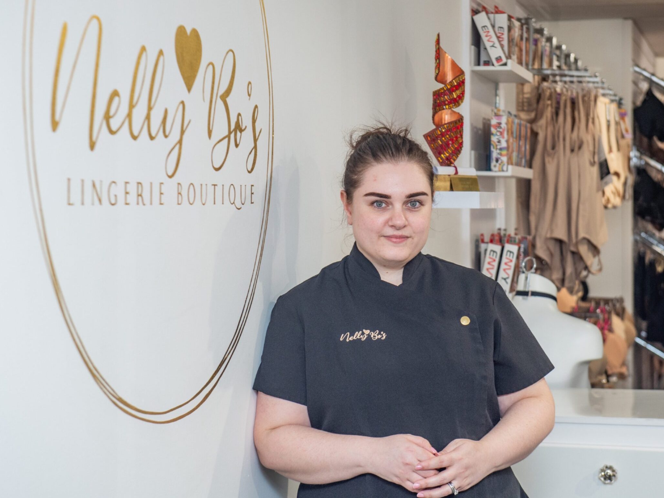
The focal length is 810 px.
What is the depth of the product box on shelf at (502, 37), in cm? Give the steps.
Endpoints: (495, 12), (509, 58)
Actual size ≈ 20.3 cm
Size in the image = √((509 − 495)² + (58 − 12)²) = 48 px
Distance from the camera = focal length × actual size ÷ size in the image = 810 × 20.3 ÷ 48 = 342.6 cm
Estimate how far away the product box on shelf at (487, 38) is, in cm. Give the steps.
Endpoints: (478, 13), (502, 65)
Actual size ≈ 24.3 cm
Size in the image = √((502 − 478)² + (65 − 13)²) = 57 px
Distance from the camera = focal length × actual size ÷ size in the image = 810 × 24.3 ÷ 57 = 345.3 cm
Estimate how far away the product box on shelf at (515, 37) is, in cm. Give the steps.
Endpoints: (515, 18), (515, 62)
Actual size ≈ 20.1 cm
Size in the image = 62 − 18 = 44 px
Distance from the camera = focal length × actual size ÷ size in the image = 810 × 20.1 ÷ 44 = 370.0 cm
